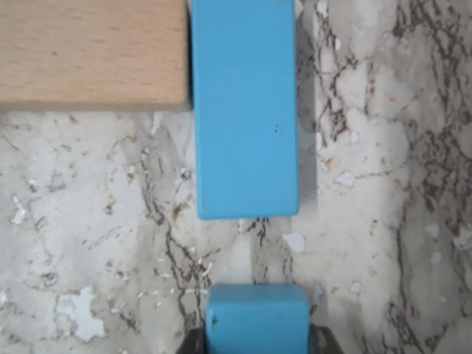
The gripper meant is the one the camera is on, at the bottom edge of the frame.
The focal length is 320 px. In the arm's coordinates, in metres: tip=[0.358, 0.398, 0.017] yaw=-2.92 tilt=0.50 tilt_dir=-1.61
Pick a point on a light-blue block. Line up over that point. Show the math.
Light-blue block: at (256, 329)
Where the gripper would land: (252, 350)
Offset right in the picture: about -0.001 m
Offset up in the picture: about 0.009 m
Picture right, in the arm's axes = (cos(yaw), sin(yaw)) = (cos(-2.92), sin(-2.92)) = (-0.976, -0.220)
Picture up, in the arm's axes = (-sin(yaw), cos(yaw)) = (0.220, -0.976)
Move = offset right * picture right + offset up * picture up = -0.001 * (-0.976, -0.220) + 0.009 * (0.220, -0.976) = (0.003, -0.009) m
Goal = tip + move = (0.358, 0.398) + (0.003, -0.009) = (0.361, 0.389) m
Distance to move = sqrt(0.003^2 + (-0.009)^2) = 0.009 m
Lined up before the move (within 0.02 m)? 0.009 < 0.02, so yes
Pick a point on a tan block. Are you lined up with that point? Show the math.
Tan block: at (47, 46)
Where the gripper would land: (252, 350)
Offset right in the picture: about -0.055 m
Offset up in the picture: about 0.079 m
Picture right, in the arm's axes = (cos(yaw), sin(yaw)) = (cos(-2.92), sin(-2.92)) = (-0.976, -0.220)
Picture up, in the arm's axes = (-sin(yaw), cos(yaw)) = (0.220, -0.976)
Move = offset right * picture right + offset up * picture up = -0.055 * (-0.976, -0.220) + 0.079 * (0.220, -0.976) = (0.071, -0.065) m
Goal = tip + move = (0.358, 0.398) + (0.071, -0.065) = (0.429, 0.333) m
Distance to move = sqrt(0.071^2 + (-0.065)^2) = 0.096 m
Lined up (within 0.02 m)? 0.096 >= 0.02, so no
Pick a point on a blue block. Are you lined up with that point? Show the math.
Blue block: at (243, 26)
Where the gripper would land: (252, 350)
Offset right in the picture: about -0.005 m
Offset up in the picture: about 0.086 m
Picture right, in the arm's axes = (cos(yaw), sin(yaw)) = (cos(-2.92), sin(-2.92)) = (-0.976, -0.220)
Picture up, in the arm's axes = (-sin(yaw), cos(yaw)) = (0.220, -0.976)
Move = offset right * picture right + offset up * picture up = -0.005 * (-0.976, -0.220) + 0.086 * (0.220, -0.976) = (0.024, -0.083) m
Goal = tip + move = (0.358, 0.398) + (0.024, -0.083) = (0.382, 0.315) m
Distance to move = sqrt(0.024^2 + (-0.083)^2) = 0.086 m
Lined up (within 0.02 m)? 0.086 >= 0.02, so no
